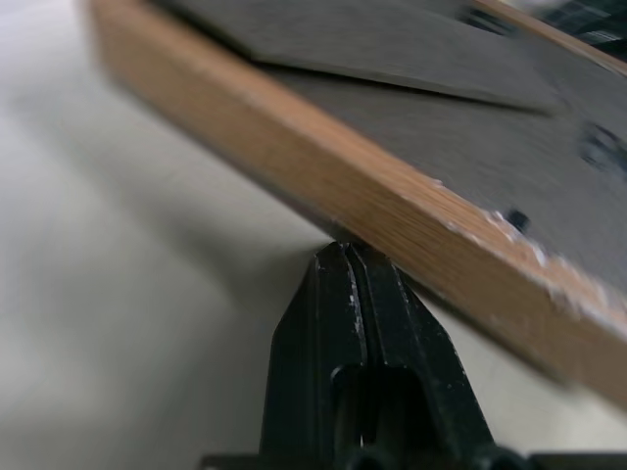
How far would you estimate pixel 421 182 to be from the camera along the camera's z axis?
0.082 meters

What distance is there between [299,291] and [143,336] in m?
0.039

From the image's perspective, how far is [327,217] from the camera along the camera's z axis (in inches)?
3.76

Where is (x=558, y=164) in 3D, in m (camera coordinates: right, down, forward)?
(0.079, -0.023, 0.123)

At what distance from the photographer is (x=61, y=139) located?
0.108 m

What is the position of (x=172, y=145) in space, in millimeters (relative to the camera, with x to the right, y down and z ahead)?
(-39, -26, 108)

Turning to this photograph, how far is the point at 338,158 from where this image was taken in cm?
8.1

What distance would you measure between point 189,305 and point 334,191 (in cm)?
4.3

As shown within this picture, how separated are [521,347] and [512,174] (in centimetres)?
4.8

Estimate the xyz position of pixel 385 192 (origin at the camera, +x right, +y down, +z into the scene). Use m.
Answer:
(0.015, -0.009, 0.080)

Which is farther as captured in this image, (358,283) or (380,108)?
(380,108)

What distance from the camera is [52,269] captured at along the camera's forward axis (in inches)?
3.59

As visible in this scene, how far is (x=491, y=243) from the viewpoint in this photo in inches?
3.06

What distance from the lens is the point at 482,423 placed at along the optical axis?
0.054 meters

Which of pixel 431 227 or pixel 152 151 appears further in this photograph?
pixel 152 151

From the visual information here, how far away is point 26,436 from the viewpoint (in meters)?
0.074

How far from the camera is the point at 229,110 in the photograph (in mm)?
88

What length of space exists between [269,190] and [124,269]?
4.1 centimetres

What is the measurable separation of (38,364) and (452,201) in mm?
94

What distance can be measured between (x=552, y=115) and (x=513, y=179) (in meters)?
0.066
